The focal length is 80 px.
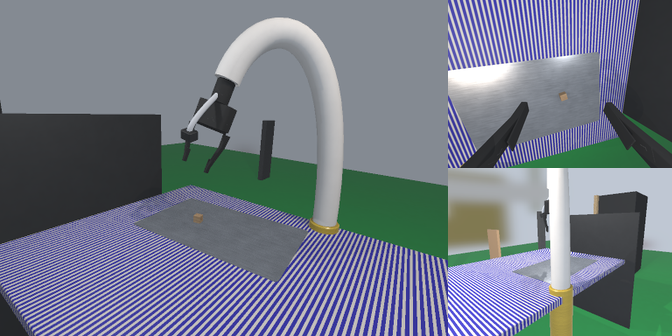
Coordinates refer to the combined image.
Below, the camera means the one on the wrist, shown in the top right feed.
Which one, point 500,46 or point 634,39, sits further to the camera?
point 634,39

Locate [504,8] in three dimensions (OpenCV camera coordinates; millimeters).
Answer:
(-141, -192, 217)

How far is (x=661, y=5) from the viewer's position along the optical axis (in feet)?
1.297

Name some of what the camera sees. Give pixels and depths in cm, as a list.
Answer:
- block (563, 96): 28.5 cm

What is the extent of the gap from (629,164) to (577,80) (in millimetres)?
2563

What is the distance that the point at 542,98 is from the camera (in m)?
0.294

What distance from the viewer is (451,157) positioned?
273mm

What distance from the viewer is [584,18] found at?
0.265 m

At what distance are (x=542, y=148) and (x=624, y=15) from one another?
1.896ft

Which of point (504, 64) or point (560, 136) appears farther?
point (560, 136)

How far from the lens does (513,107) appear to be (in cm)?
27.9

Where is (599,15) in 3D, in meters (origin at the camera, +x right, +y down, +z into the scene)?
(0.127, -0.219, 0.273)

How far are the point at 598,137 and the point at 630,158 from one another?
6.990ft

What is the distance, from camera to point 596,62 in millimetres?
308

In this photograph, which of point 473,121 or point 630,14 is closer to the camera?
point 473,121

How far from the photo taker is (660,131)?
441 millimetres

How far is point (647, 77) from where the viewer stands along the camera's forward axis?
475 millimetres

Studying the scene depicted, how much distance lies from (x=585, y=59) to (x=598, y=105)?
19.9 cm
